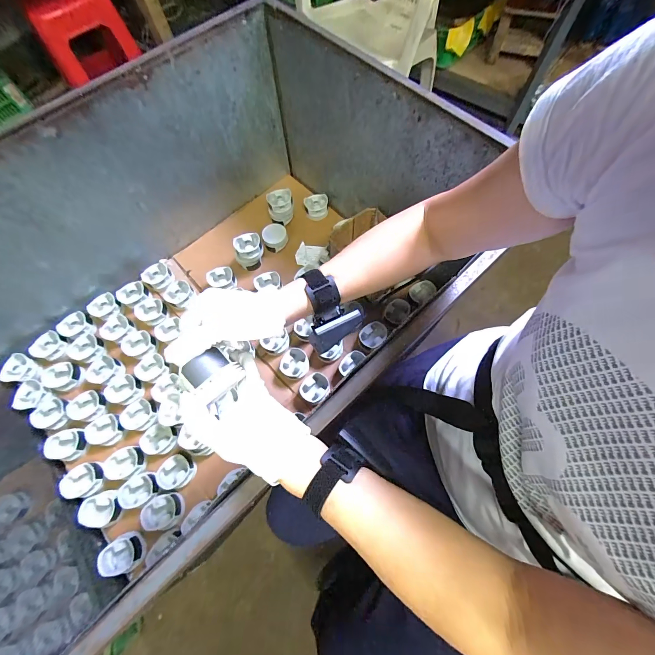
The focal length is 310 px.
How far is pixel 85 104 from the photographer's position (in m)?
0.592

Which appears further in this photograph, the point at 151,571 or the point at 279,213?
the point at 279,213

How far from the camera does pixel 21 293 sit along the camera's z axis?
747 mm

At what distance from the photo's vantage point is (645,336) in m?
0.159

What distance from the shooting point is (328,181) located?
3.165 feet

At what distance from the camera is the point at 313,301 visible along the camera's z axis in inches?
14.24

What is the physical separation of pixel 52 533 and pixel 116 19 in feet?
5.751

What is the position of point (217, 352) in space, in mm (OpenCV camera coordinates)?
(-126, 29, 355)

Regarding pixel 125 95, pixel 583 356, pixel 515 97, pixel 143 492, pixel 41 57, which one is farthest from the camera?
pixel 41 57

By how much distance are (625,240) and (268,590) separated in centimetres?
108.7

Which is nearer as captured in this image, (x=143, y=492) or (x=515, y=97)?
(x=143, y=492)

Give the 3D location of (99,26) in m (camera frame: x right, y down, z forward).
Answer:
(-0.826, -1.090, 1.129)

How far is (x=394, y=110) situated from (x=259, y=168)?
506mm

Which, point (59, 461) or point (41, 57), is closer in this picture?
point (59, 461)

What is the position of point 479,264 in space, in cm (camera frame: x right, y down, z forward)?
(20.6, -8.5, 42.3)

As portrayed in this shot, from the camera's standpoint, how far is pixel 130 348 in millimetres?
848

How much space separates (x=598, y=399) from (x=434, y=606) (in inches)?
7.51

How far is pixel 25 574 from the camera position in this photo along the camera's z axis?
0.819 metres

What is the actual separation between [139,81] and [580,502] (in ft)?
3.039

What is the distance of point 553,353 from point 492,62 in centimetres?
163.9

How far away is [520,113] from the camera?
129.8 centimetres

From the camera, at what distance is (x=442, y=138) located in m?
0.580

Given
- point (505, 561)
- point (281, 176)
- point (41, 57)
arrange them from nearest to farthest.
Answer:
1. point (505, 561)
2. point (281, 176)
3. point (41, 57)
